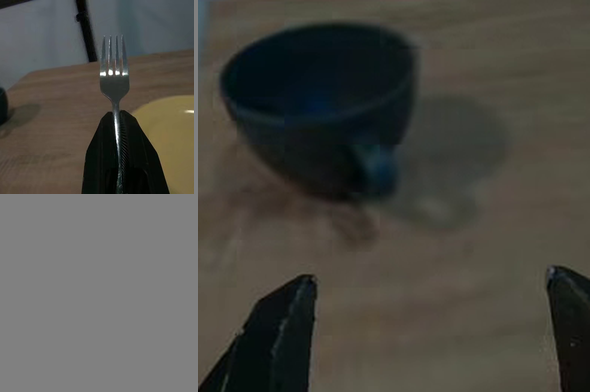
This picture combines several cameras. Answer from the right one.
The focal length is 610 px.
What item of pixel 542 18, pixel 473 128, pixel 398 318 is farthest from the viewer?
pixel 542 18

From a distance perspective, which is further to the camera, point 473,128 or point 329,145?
point 473,128

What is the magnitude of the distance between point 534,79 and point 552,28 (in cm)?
7.6

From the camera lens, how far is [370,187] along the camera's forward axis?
0.897 ft

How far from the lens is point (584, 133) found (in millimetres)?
340

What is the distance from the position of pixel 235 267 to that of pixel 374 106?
0.325ft

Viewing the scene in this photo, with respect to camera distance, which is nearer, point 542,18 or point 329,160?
point 329,160

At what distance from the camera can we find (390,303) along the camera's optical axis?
10.04 inches

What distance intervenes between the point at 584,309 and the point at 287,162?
0.674 ft

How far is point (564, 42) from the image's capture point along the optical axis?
426 millimetres

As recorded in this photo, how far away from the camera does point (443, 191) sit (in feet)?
1.018

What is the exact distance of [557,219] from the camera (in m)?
0.287

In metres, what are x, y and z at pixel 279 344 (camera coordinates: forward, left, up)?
(0.084, 0.016, -0.021)

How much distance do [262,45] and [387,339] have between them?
6.60 inches

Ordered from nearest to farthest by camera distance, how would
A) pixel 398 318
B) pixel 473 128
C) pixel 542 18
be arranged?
pixel 398 318 < pixel 473 128 < pixel 542 18

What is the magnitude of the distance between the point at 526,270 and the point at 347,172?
91 millimetres

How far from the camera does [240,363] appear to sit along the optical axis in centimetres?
8.0

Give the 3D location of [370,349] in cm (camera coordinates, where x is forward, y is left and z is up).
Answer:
(23.7, 0.9, -6.0)

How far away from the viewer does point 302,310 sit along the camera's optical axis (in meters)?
0.099

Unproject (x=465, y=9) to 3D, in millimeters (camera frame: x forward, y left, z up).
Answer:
(480, -56, 145)

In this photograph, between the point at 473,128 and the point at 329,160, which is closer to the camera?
the point at 329,160

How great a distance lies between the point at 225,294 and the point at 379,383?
0.086m

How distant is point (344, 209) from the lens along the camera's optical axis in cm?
30.6
